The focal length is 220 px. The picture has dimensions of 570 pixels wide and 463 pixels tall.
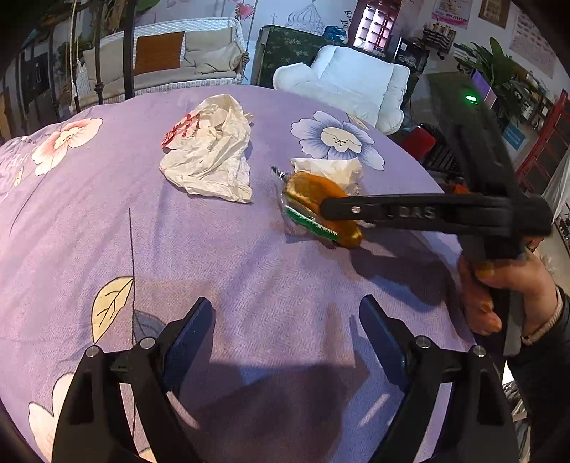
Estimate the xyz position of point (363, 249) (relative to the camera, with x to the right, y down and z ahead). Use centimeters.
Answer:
(6.5, 0.8, 17.8)

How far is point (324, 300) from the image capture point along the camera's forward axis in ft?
0.460

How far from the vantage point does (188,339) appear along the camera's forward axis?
7.9 cm

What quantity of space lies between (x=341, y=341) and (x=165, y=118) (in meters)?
0.324

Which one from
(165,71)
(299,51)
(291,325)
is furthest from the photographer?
(299,51)

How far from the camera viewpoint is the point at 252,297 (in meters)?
0.133

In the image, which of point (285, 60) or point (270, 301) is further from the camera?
point (285, 60)

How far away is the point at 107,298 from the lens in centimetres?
10.6

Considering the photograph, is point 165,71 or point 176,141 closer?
point 176,141

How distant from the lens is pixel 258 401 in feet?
0.307

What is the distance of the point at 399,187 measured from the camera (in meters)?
0.252

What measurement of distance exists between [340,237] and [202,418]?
0.155 metres

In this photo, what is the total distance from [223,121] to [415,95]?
2.961 m

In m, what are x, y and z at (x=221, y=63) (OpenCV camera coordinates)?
(-0.371, -1.010, 0.910)

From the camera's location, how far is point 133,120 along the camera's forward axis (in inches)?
8.73

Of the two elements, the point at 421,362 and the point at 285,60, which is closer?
the point at 421,362

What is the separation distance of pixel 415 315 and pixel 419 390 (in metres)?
0.116

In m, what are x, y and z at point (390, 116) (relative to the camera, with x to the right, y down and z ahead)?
(0.533, -0.628, 0.895)

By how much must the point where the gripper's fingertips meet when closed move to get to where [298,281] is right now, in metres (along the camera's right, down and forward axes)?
(0.008, -0.007, 0.015)

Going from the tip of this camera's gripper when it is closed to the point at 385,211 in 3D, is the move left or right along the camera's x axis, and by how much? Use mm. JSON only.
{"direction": "right", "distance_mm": 53}

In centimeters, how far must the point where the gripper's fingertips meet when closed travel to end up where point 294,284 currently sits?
1.5

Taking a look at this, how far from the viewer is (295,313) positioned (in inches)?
5.15

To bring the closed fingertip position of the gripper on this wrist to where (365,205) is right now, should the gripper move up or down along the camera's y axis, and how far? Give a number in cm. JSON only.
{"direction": "up", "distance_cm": 5.4}

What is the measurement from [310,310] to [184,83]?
4.120ft

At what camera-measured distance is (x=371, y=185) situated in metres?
0.241

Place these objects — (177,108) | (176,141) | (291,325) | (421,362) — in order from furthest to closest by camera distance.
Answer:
(177,108), (176,141), (291,325), (421,362)

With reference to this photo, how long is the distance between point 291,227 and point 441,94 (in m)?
0.146
